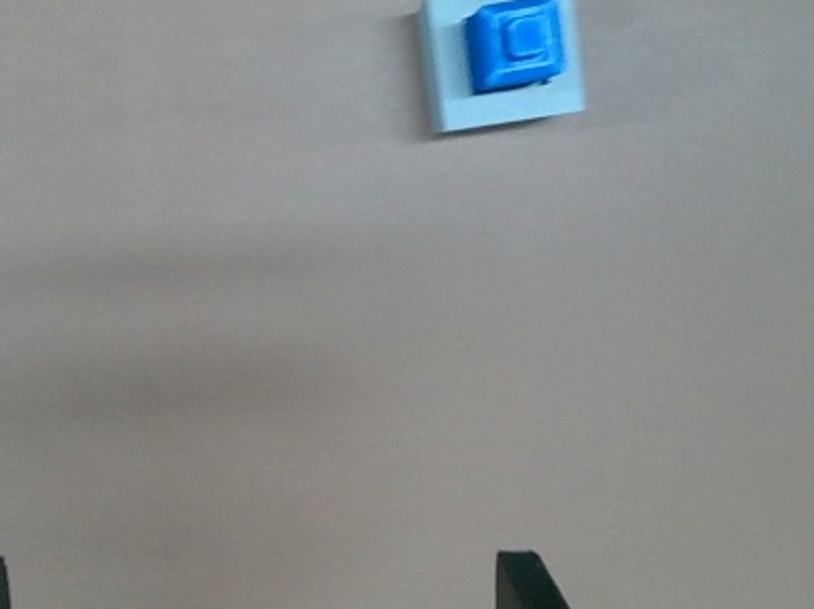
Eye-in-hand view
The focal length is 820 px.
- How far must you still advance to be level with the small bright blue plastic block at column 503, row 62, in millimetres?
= 354
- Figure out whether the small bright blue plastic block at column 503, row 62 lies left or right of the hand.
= right
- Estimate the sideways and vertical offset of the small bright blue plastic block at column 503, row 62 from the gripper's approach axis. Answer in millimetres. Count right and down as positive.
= 122, -131
